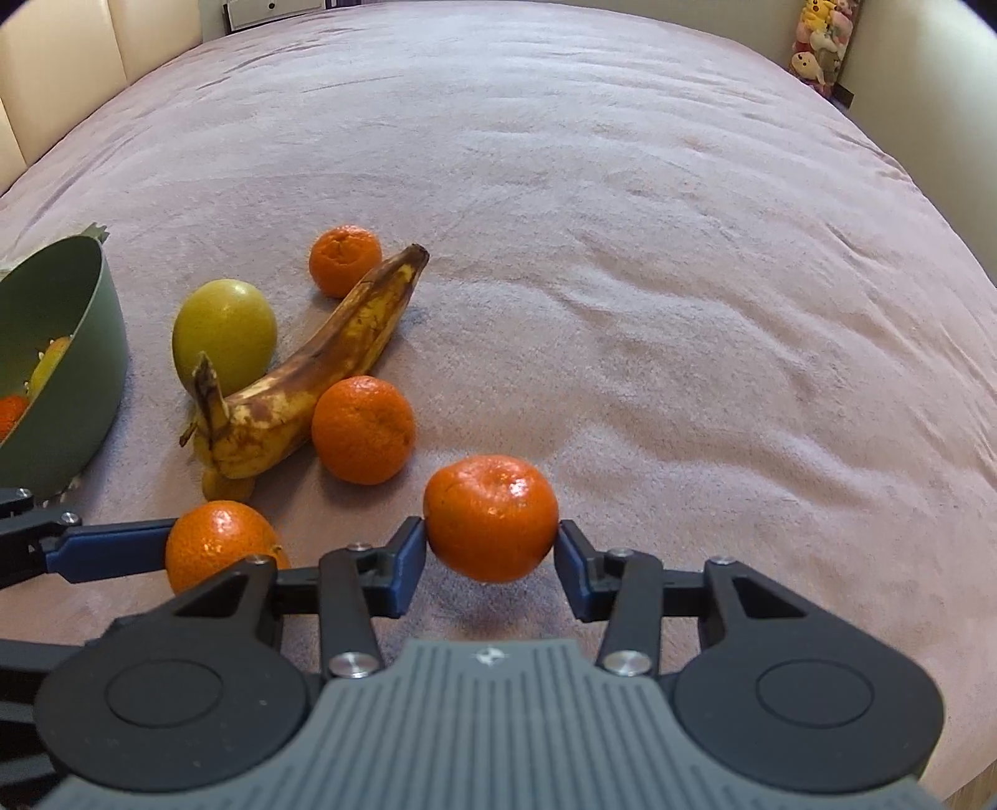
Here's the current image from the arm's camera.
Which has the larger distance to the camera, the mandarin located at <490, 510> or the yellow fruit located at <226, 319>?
the yellow fruit

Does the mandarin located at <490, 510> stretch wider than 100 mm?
no

